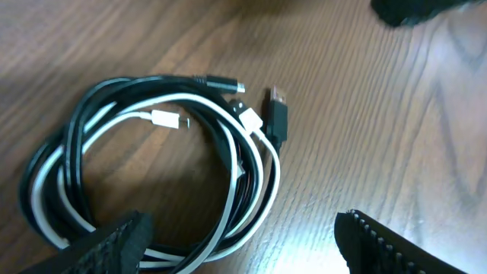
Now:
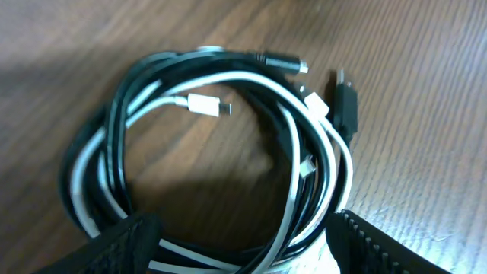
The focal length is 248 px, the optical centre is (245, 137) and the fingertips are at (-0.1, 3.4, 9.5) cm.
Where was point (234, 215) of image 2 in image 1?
[182, 214]
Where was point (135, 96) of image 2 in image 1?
[90, 117]
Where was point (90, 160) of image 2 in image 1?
[50, 173]
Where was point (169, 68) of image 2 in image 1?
[122, 90]
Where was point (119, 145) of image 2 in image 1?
[76, 160]
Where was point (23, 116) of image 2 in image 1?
out of view
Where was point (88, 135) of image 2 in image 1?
[48, 151]
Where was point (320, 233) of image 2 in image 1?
[252, 226]
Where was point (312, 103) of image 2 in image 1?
[247, 118]
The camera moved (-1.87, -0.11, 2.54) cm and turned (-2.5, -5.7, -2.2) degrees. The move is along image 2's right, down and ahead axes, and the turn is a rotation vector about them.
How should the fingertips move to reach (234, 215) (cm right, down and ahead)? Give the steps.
In image 1: (182, 214)
Lens distortion: small
Without the rotation = (182, 214) rotated by (2.5, 5.7, 2.2) degrees = (206, 199)
Shift in x = 206 - 234 = -28 px
Pixels from centre = 206 - 245 = -39 px
Depth = (focal length * move right - pixels from centre * move ahead) / shift = (248 * (-1.87) - (-39) * 2.54) / (-28) = (-463.76 - (-99.06)) / (-28) = -364.7 / (-28) = 13.0 cm
Right of the camera = (x - centre x) * depth / focal length = (234 - 245) * 13.0 / 248 = -0.6 cm
Down from the camera = (y - centre y) * depth / focal length = (215 - 137) * 13.0 / 248 = 4.1 cm
From the fingertips = (right, down, depth) - fingertips = (-0.6, 4.1, 13.0) - (-0.1, 3.4, 9.5) = (-0.5, 0.7, 3.5) cm
Is that point where the fingertips would close? no
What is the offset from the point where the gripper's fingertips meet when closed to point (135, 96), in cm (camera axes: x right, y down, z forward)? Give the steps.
In image 1: (90, 117)
Lens distortion: small, but there's too little parallax to triangulate reliably
Estimated depth: about 12.5 cm
Right of the camera = (x - centre x) * depth / focal length = (135 - 245) * 12.5 / 248 = -5.5 cm
Down from the camera = (y - centre y) * depth / focal length = (96 - 137) * 12.5 / 248 = -2.1 cm
From the fingertips = (right, down, depth) - fingertips = (-5.5, -2.1, 12.5) - (-0.1, 3.4, 9.5) = (-5.4, -5.5, 3.0) cm
Is that point where the fingertips would close? no
